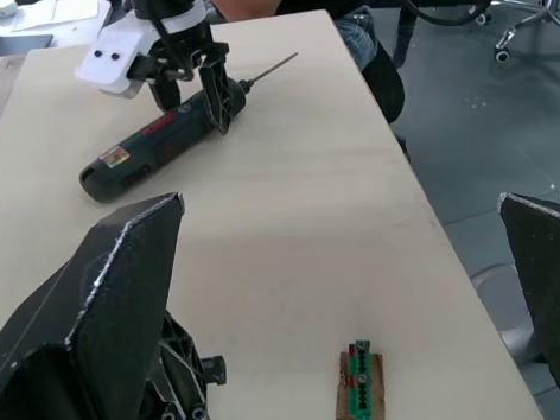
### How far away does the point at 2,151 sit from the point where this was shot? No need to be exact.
~47 cm

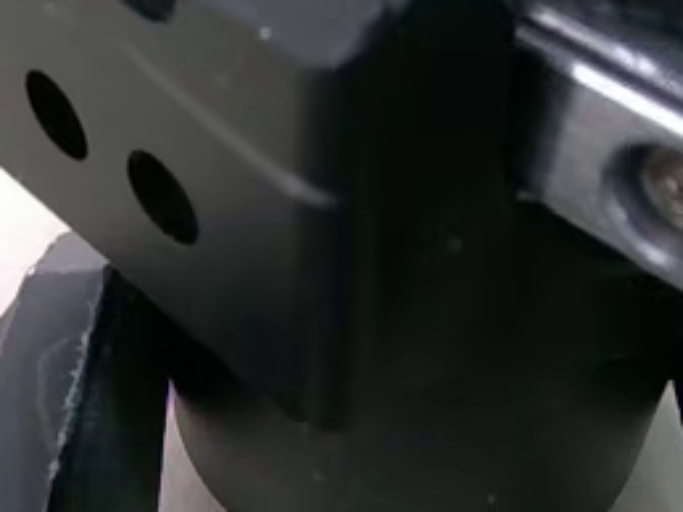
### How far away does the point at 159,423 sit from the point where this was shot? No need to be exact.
~8 cm

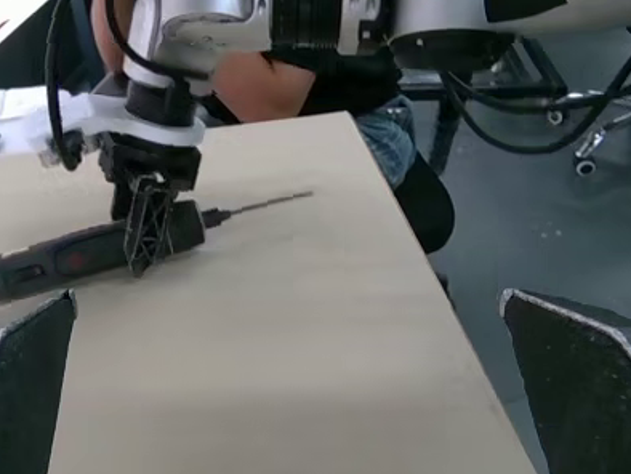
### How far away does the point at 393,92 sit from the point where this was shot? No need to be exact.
~92 cm

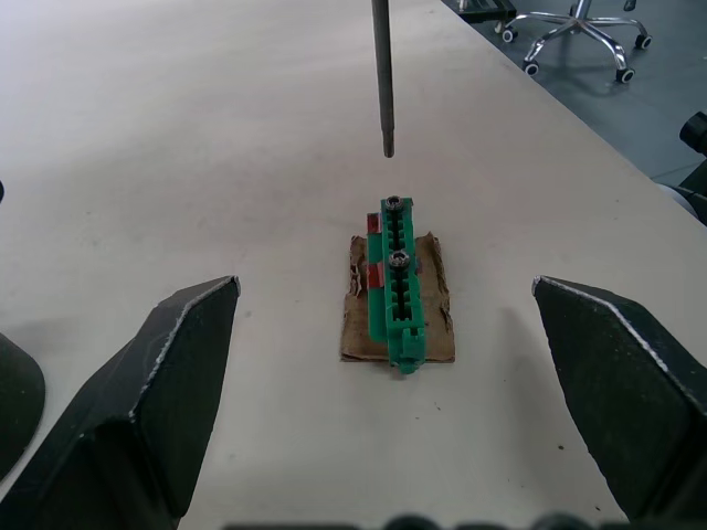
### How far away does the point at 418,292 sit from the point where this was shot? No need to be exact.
~10 cm

